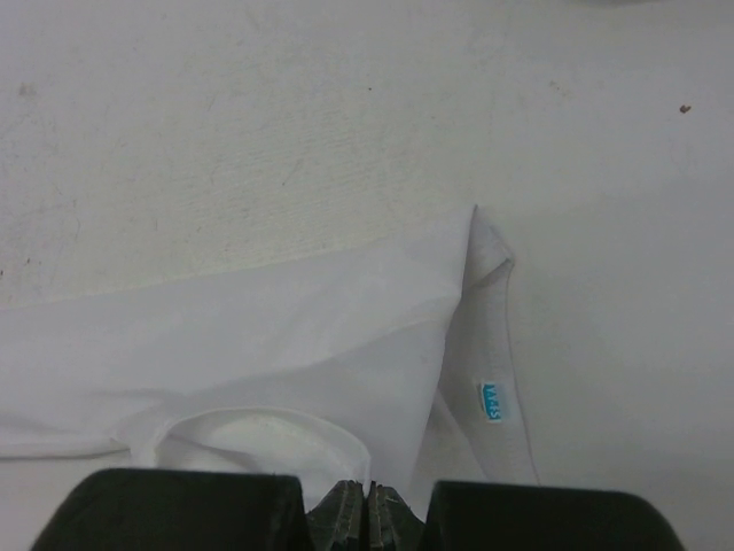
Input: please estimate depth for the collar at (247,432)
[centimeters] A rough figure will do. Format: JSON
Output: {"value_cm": 26}
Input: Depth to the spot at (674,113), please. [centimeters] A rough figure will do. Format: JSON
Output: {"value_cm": 27}
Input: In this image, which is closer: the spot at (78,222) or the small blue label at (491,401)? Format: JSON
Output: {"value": "small blue label at (491,401)"}
